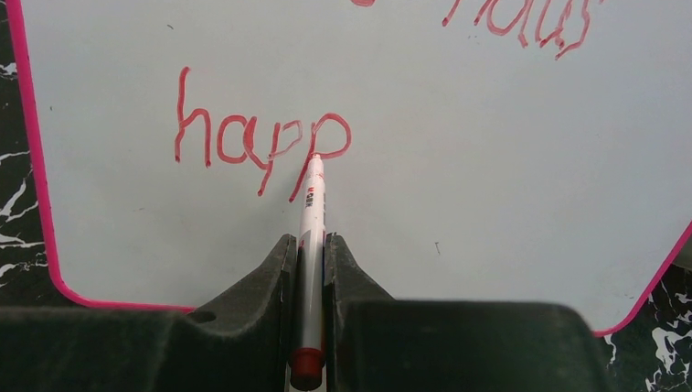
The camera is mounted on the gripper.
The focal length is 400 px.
### Next, the distance between the point at x=0, y=33 and the point at x=353, y=67. In meters, please. A rough figure will do. Number only.
0.35

### What's the z-distance of the point at x=540, y=95 from the camera? In meters, please. A rough figure will do. Number only.
0.22

### Depth reading at the point at x=0, y=33? In meters, please. A rough figure will do. Number only.
0.34

### At what distance from the camera does the point at x=297, y=255 appear? In meters, please. A rough figure will do. Number only.
0.13

### What depth does the camera see the point at x=145, y=257 at? In meters, please. A rough figure will do. Number only.
0.23

### Please verify whether the lens is less than 0.48 metres from the point at x=652, y=108.
Yes

